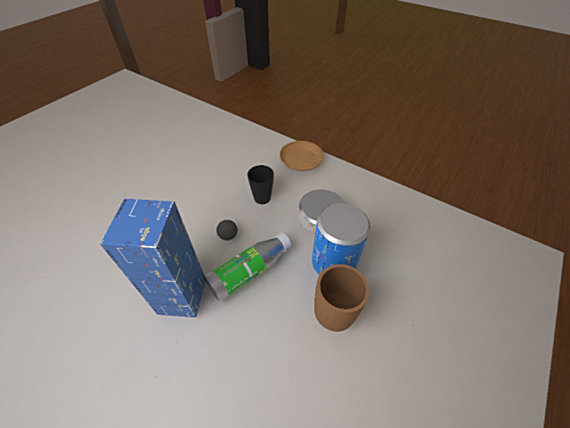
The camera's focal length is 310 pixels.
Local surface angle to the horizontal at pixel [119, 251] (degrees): 90
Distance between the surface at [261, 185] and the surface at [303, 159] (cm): 16.9
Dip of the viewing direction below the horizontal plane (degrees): 50
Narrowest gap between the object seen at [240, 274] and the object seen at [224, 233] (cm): 4.2
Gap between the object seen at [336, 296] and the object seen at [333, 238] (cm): 1.3
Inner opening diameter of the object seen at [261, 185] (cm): 4.6
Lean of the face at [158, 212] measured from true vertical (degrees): 90
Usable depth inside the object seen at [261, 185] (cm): 6.2
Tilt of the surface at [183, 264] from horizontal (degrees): 90
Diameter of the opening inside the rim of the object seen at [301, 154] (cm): 9.2
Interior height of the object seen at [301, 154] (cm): 1.2
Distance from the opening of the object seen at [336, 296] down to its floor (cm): 7.3
